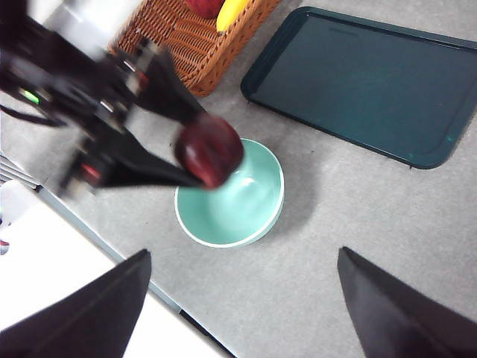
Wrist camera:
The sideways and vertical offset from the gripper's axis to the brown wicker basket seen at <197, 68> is 58 mm left and 47 mm up.
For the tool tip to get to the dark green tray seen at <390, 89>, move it 166 mm right, 27 mm up and 293 mm forward.
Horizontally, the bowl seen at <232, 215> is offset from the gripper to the left.
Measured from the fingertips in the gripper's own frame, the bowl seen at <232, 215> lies 14 mm left, 111 mm down and 245 mm forward.
